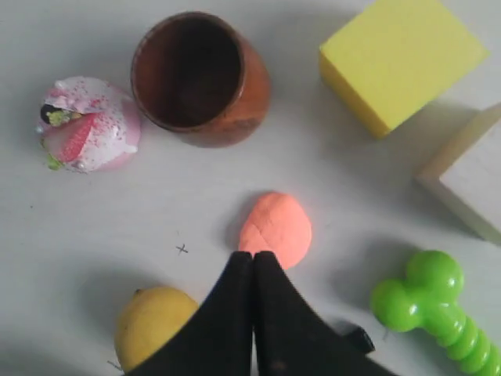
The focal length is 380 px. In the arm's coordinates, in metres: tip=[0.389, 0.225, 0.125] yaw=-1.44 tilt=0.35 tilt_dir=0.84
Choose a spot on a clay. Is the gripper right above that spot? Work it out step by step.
Clay: pixel (275, 229)
Going straight down, the gripper lands at: (297, 202)
Offset right in the picture ≈ -0.014 m
Offset up in the picture ≈ -0.018 m
Picture right, in the arm's axes = (cos(yaw), sin(yaw)) = (cos(-1.44), sin(-1.44)) = (0.130, -0.991)
Picture up, in the arm's axes = (-sin(yaw), cos(yaw)) = (0.991, 0.130)
Move = offset right * picture right + offset up * picture up = -0.014 * (0.130, -0.991) + (-0.018) * (0.991, 0.130) = (-0.020, 0.012) m
Target = tip + move = (0.389, 0.225) + (-0.020, 0.012) = (0.369, 0.237) m
Length of the move = sqrt((-0.020)^2 + 0.012^2) = 0.023 m
Lined up (within 0.02 m)? 0.023 >= 0.02, so no
